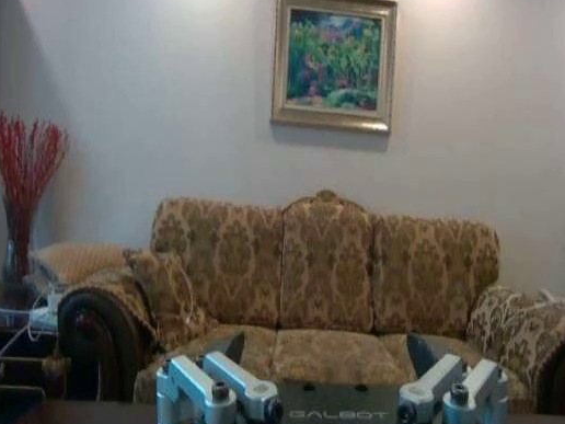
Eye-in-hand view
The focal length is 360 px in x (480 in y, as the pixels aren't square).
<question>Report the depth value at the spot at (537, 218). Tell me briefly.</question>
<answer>223 centimeters or so.</answer>
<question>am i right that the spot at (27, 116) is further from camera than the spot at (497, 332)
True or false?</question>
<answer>true</answer>
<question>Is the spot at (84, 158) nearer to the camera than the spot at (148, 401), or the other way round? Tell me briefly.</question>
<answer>The spot at (148, 401) is closest.</answer>
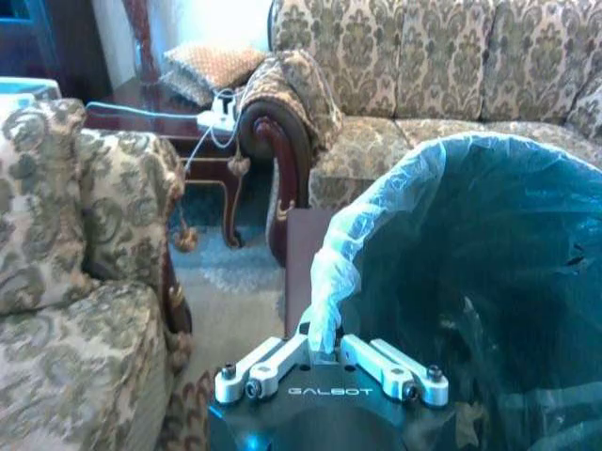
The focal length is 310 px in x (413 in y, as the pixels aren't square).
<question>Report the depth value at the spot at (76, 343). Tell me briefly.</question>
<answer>69 centimeters or so.</answer>
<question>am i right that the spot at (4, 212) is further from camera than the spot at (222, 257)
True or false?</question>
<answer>false</answer>
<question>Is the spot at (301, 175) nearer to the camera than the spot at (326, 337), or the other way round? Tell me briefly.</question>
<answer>The spot at (326, 337) is closest.</answer>
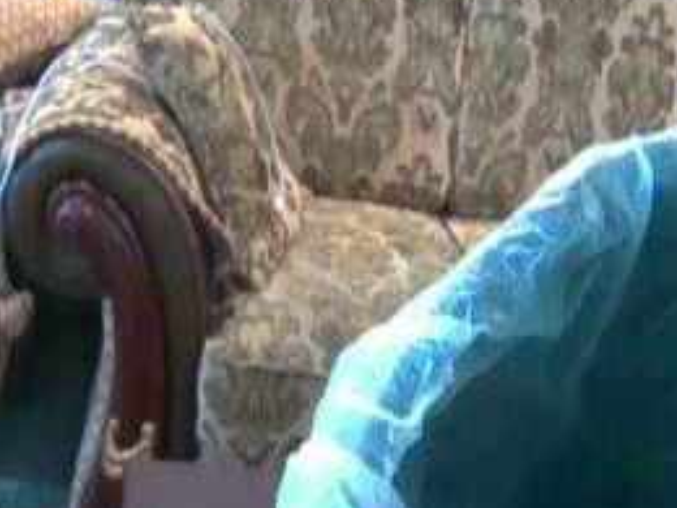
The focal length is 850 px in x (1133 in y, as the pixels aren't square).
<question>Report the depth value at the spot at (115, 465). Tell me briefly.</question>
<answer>131 centimeters or so.</answer>
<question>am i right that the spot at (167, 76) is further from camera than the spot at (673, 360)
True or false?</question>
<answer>true</answer>
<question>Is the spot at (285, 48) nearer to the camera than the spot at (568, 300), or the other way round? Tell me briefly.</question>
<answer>The spot at (568, 300) is closest.</answer>
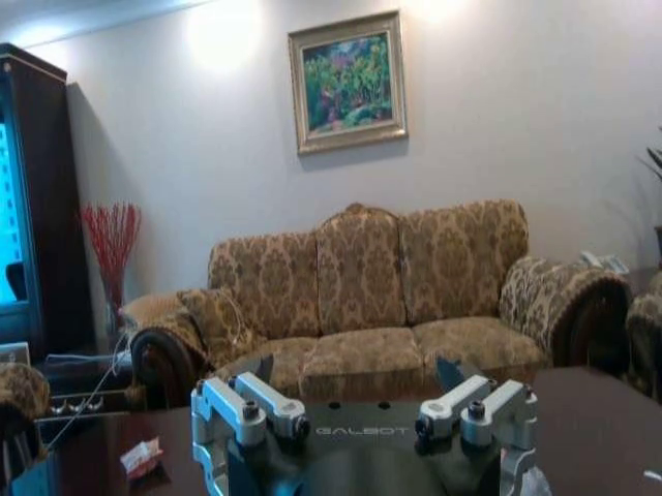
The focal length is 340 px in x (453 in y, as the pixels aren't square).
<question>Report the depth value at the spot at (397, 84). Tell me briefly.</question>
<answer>230 centimeters or so.</answer>
